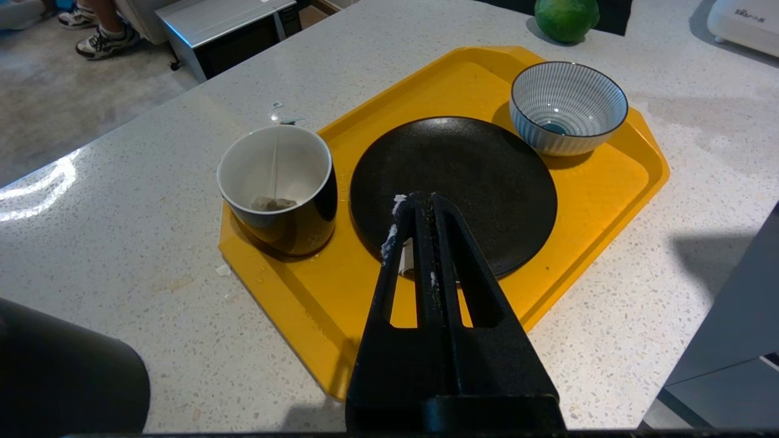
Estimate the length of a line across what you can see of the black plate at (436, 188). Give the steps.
Real size ~ 20.5 cm
Edges: (353, 175), (556, 209)
Apparent size = sqrt((556 - 353)**2 + (209 - 175)**2) = 206 px
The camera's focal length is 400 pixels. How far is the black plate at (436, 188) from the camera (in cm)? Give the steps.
Distance = focal length * real size / apparent size = 400 * 20.5 / 206 = 39.8 cm
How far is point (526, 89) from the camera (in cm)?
44.9
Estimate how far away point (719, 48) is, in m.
0.55
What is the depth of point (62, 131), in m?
1.61
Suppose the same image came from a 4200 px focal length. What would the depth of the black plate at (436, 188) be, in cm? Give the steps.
Distance = focal length * real size / apparent size = 4200 * 20.5 / 206 = 418.0 cm
